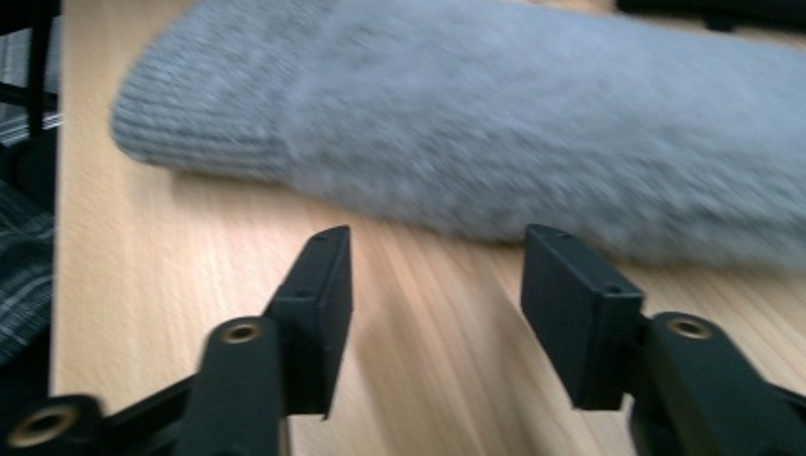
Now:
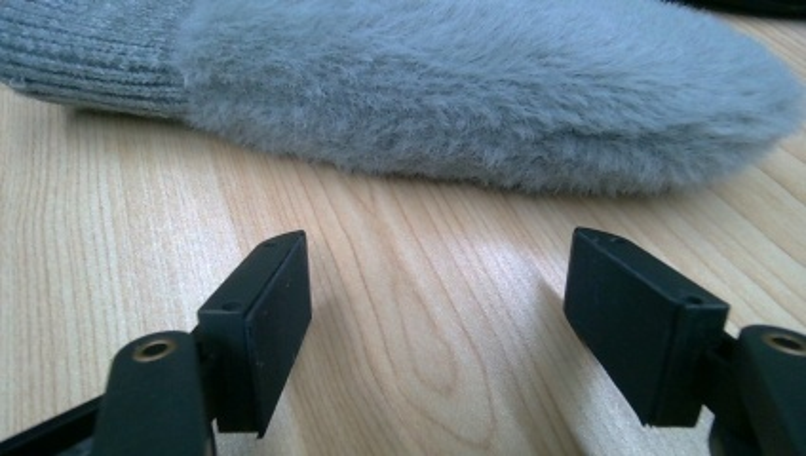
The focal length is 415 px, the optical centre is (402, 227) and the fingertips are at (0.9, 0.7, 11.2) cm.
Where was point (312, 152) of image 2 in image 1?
[413, 219]
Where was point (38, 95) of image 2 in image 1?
[155, 164]
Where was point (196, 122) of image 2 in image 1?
[299, 188]
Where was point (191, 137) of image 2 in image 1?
[288, 199]
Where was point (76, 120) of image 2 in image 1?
[181, 181]
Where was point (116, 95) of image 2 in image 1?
[226, 165]
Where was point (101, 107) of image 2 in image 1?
[208, 172]
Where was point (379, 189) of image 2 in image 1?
[480, 255]
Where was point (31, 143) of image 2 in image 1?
[142, 202]
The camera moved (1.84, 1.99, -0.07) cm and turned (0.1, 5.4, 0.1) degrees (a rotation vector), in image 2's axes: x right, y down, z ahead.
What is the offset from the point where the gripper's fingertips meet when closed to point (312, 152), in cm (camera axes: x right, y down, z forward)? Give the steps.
Same point in image 1: (413, 219)
Lens distortion: small
With the camera's turn undone = (413, 219) rotated by (-0.1, -5.4, -0.1) degrees = (374, 220)
Disparity in y = 220 - 152 = 68 px
Pixels from centre = 220 - 227 = -7 px
Depth = (focal length · move down - pixels from centre · move ahead) / disparity = (415 · 1.99 - (-7) · (-0.07)) / 68 = (825.85 - 0.49) / 68 = 825.36 / 68 = 12.1 cm
Right of the camera = (x - centre x) · depth / focal length = (312 - 402) · 12.1 / 415 = -2.6 cm
Down from the camera = (y - centre y) · depth / focal length = (152 - 227) · 12.1 / 415 = -2.2 cm
From the fingertips = (right, down, depth) - fingertips = (-2.6, -2.2, 12.1) - (0.9, 0.7, 11.2) = (-3.5, -2.9, 0.9) cm
If I closed now, would that point be between the fingertips? no
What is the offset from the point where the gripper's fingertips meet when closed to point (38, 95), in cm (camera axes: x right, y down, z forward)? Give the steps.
Same point in image 1: (155, 164)
Lens distortion: small
With the camera's turn undone = (155, 164) rotated by (-0.1, -5.4, -0.1) degrees = (99, 161)
Disparity in y = 161 - 95 = 66 px
Pixels from centre = 161 - 227 = -66 px
Depth = (focal length · move down - pixels from centre · move ahead) / disparity = (415 · 1.99 - (-66) · (-0.07)) / 66 = (825.85 - 4.62) / 66 = 821.23 / 66 = 12.4 cm
Right of the camera = (x - centre x) · depth / focal length = (38 - 402) · 12.4 / 415 = -10.9 cm
Down from the camera = (y - centre y) · depth / focal length = (95 - 227) · 12.4 / 415 = -3.9 cm
From the fingertips = (right, down, depth) - fingertips = (-10.9, -3.9, 12.4) - (0.9, 0.7, 11.2) = (-11.8, -4.6, 1.2) cm
If I closed now, would that point be between the fingertips? no
